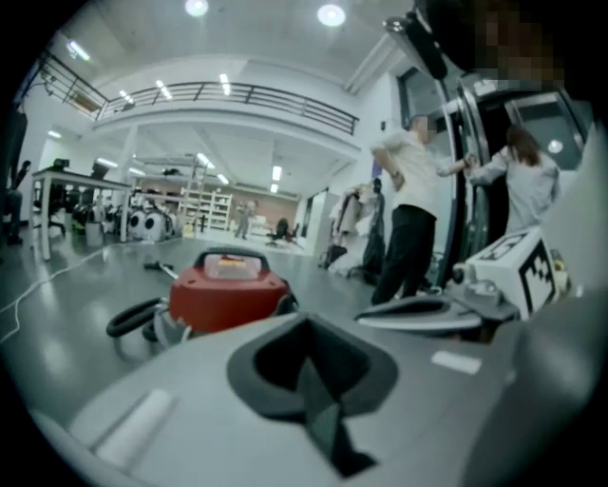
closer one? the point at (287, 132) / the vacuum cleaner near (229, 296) the vacuum cleaner near (229, 296)
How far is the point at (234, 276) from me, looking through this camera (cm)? 22 centimeters
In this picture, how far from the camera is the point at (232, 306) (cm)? 17 centimeters
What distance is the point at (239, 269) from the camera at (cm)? 27 centimeters
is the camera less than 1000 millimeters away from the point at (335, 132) no
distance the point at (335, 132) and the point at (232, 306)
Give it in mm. 3321 millimeters
